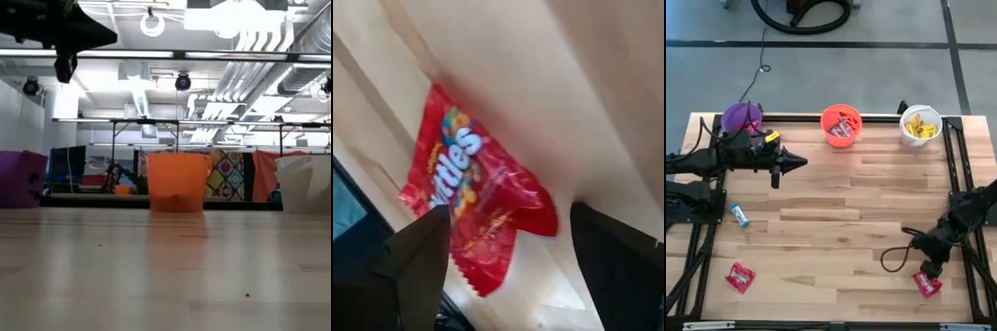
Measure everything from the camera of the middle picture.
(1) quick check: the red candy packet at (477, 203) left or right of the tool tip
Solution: The answer is left.
